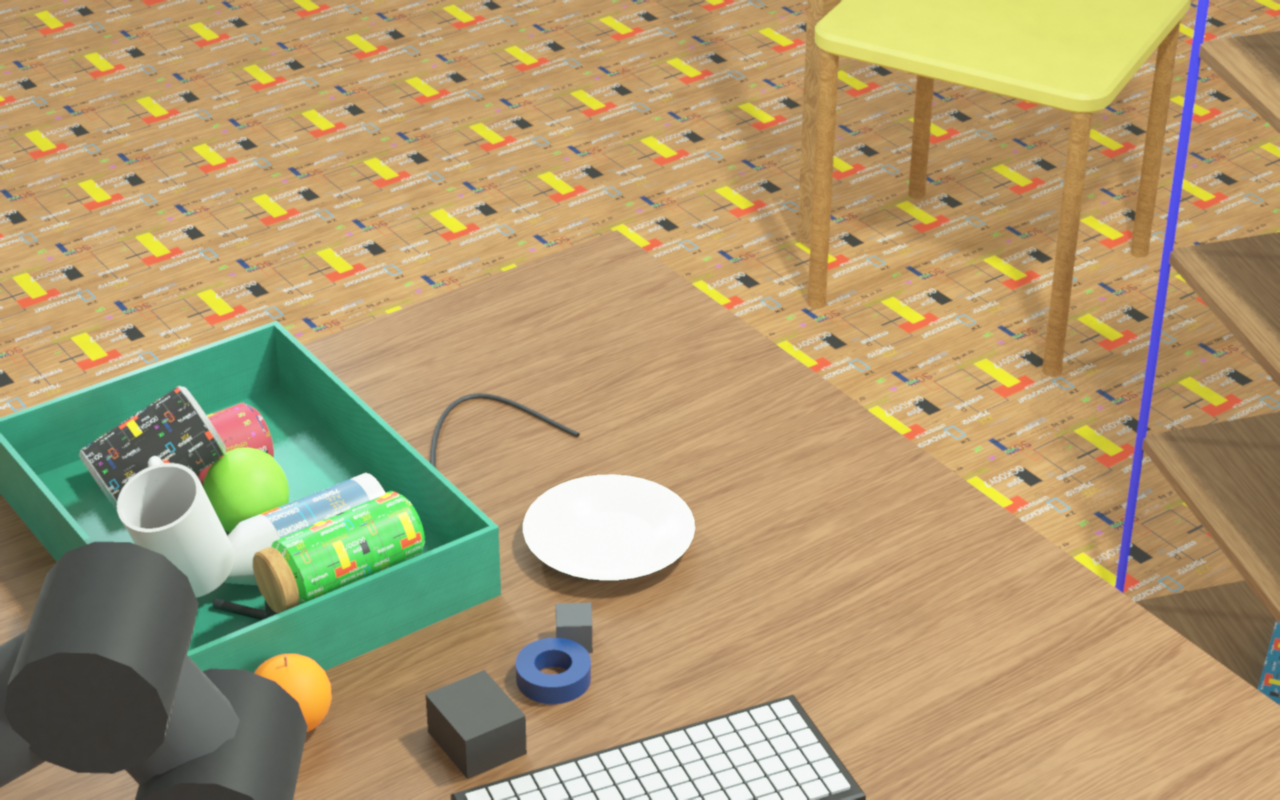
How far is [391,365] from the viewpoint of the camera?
247.6cm

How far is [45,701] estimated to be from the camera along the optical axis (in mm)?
1635

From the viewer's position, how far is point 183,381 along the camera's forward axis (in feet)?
7.765

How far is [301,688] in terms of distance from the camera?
6.542ft

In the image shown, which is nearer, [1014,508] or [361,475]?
[361,475]

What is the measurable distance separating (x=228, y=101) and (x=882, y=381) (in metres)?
1.371

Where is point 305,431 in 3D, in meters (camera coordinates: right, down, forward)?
(-0.321, 0.030, 2.377)

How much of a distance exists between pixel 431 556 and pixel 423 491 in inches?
5.42

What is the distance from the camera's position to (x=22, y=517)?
2263 millimetres

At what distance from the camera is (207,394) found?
94.15 inches

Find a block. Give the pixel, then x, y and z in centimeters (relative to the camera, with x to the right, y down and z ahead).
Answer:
[476,724], at (-13.0, 25.9, 197.9)

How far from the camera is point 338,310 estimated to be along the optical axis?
375.6 centimetres

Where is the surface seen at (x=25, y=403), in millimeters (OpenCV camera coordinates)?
(-880, 5, 3552)

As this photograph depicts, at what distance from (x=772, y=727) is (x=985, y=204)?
2140 millimetres

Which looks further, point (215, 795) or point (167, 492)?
point (167, 492)

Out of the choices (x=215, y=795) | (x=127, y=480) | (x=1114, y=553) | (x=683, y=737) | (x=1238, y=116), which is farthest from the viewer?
(x=1238, y=116)

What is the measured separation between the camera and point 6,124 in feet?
13.908

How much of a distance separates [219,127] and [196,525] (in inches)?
89.42
